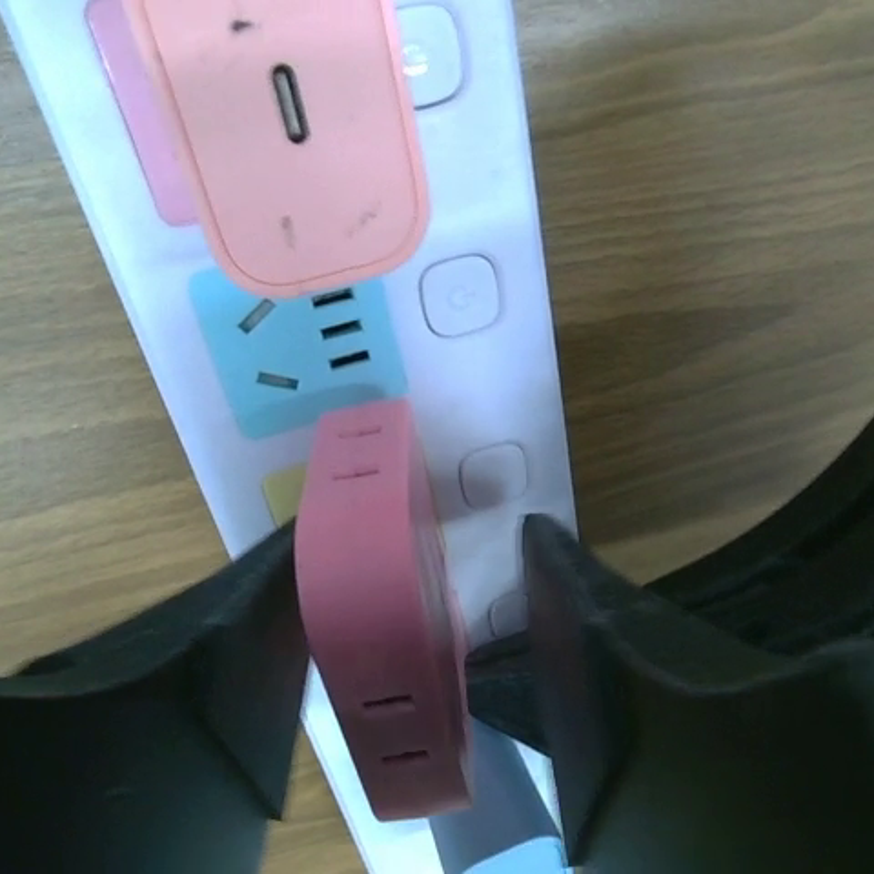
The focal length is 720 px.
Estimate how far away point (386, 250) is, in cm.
8.8
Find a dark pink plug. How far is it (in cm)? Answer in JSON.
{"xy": [381, 629], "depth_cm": 9.6}
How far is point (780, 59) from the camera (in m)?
0.163
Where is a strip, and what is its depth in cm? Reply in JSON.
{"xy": [490, 219], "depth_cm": 13.3}
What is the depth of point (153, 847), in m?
0.072
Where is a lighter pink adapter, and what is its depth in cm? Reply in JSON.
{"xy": [290, 137], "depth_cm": 7.9}
